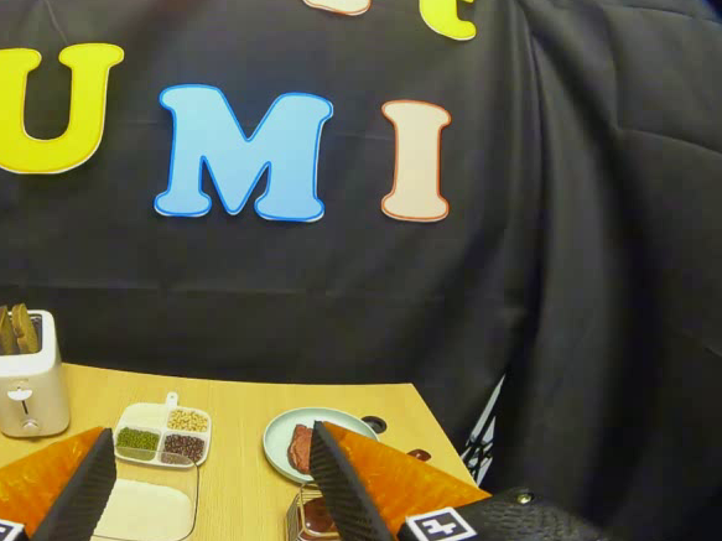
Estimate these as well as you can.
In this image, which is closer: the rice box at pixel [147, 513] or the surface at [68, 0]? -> rice box at pixel [147, 513]
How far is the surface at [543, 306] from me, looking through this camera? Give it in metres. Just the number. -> 0.915
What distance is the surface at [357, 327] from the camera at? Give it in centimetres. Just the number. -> 92.1
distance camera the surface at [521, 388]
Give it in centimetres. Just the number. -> 93.8
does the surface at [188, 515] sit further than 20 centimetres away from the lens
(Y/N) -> Y
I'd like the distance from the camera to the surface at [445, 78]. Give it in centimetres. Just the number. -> 86.6
